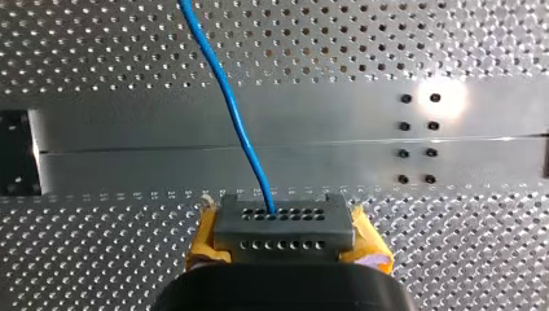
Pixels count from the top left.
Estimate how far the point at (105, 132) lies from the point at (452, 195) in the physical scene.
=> About 39.9 centimeters
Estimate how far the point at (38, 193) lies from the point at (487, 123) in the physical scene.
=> About 51.2 centimeters
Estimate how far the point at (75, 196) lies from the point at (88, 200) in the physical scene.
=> About 1.6 centimeters
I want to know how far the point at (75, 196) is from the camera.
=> About 45.9 centimeters
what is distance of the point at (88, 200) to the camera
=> About 46.0 centimeters
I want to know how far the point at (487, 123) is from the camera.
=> About 42.6 centimeters
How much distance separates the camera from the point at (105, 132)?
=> About 44.2 centimeters
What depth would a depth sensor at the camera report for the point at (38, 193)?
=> About 45.4 centimeters
